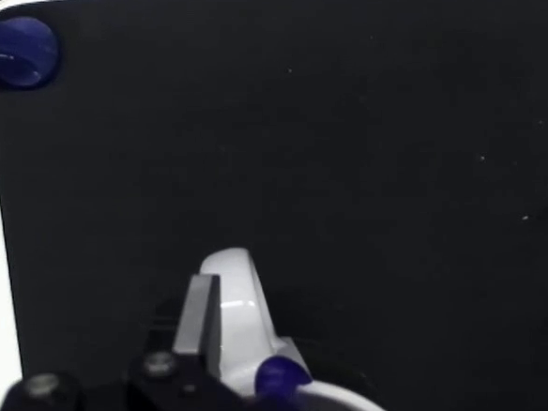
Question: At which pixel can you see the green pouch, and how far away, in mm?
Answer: not in view

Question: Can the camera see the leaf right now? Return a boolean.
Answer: false

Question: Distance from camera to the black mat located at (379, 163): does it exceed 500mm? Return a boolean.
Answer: false

